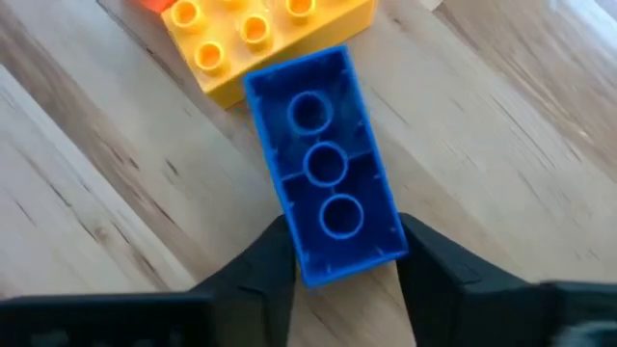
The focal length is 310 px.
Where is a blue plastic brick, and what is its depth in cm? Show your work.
Pixel: (307, 109)
Edge pixels: (293, 61), (357, 271)
Span in the image = sqrt((357 - 293)^2 + (271 - 61)^2) = 220 px
Actual span: about 5.7 cm
Distance = focal length * actual span / span in the image = 310 * 5.7 / 220 = 8.0 cm
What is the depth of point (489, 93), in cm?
10.5
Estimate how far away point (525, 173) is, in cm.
10.3
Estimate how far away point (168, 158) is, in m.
0.108
